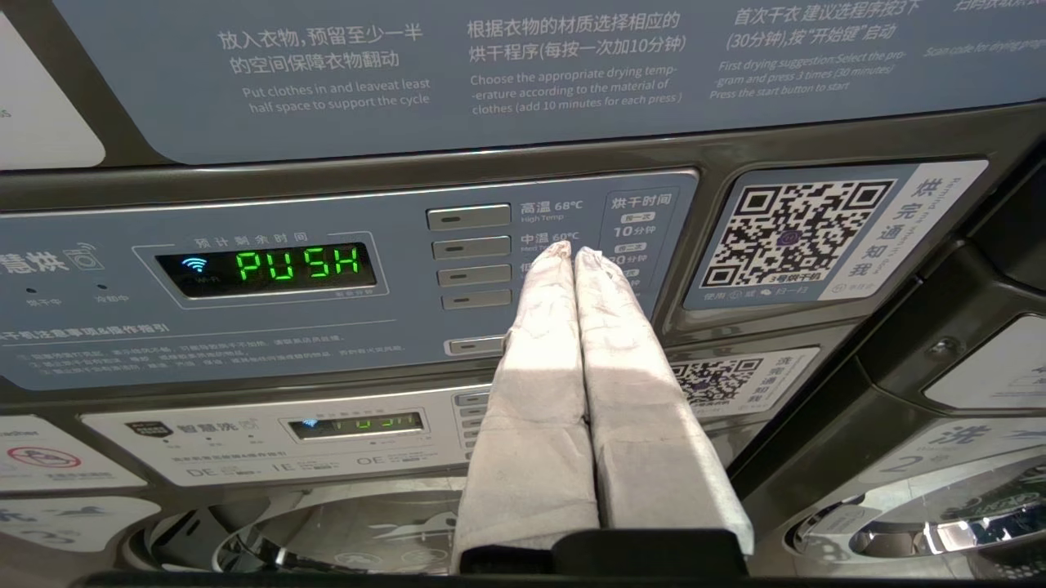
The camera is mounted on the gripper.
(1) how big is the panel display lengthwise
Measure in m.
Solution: 0.070
